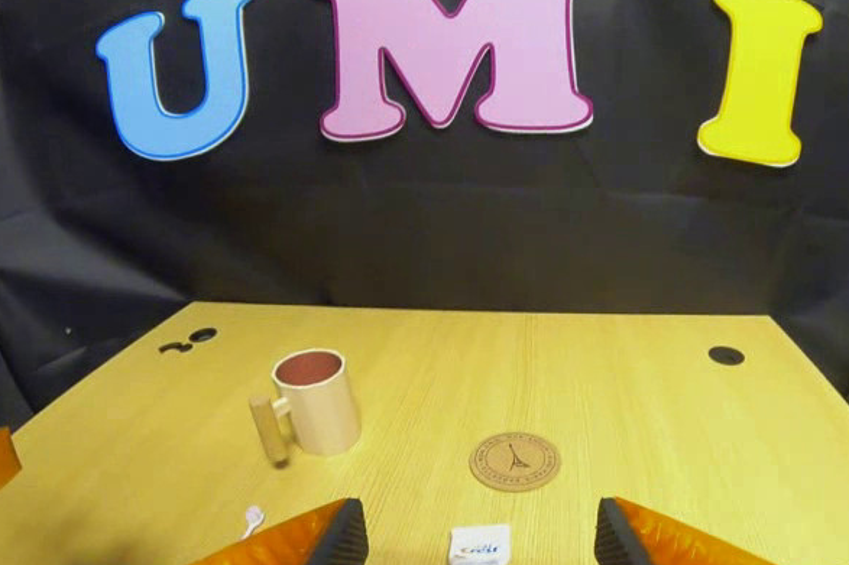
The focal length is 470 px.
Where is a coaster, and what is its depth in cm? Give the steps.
Location: (512, 460)
Edge pixels: (470, 461), (559, 461)
Size in the image = 559 - 470 = 89 px
Actual size ≈ 8.4 cm
Depth = focal length · actual size / size in the image = 470 · 8.4 / 89 = 44.4 cm
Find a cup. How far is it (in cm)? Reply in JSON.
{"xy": [339, 424], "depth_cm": 42.8}
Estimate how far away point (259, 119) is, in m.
0.574
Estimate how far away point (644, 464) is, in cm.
40.0
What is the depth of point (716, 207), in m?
0.588
